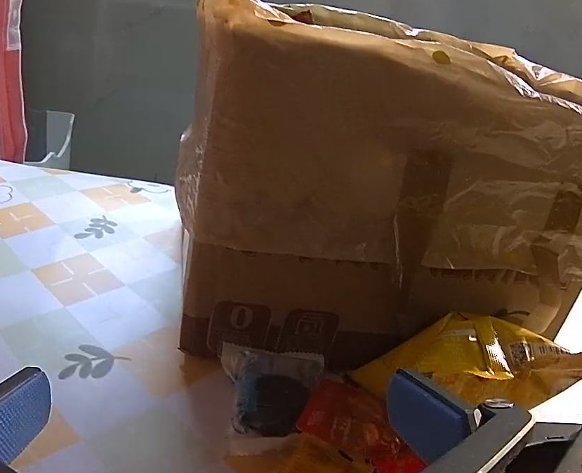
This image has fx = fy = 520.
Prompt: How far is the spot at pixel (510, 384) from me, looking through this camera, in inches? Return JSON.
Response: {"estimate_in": 10.2}

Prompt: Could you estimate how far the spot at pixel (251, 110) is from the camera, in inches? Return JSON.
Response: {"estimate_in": 10.0}

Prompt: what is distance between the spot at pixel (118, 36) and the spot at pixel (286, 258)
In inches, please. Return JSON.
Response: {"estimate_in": 49.6}

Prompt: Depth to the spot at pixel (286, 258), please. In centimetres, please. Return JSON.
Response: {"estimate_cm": 29.9}

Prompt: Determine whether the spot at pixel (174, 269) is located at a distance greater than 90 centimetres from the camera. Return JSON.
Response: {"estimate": false}

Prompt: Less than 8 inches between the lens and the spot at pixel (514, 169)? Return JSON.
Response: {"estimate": false}

